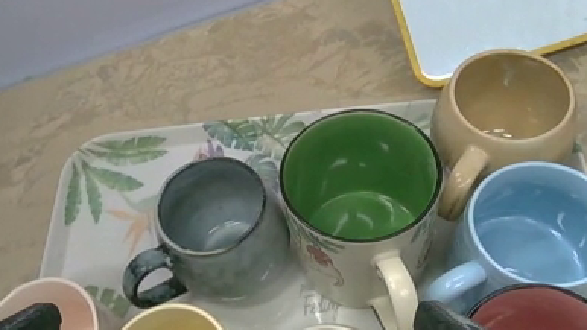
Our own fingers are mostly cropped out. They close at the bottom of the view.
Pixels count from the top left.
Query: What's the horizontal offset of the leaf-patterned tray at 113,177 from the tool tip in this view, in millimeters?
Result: 134 left
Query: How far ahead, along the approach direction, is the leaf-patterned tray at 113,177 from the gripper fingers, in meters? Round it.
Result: 0.32
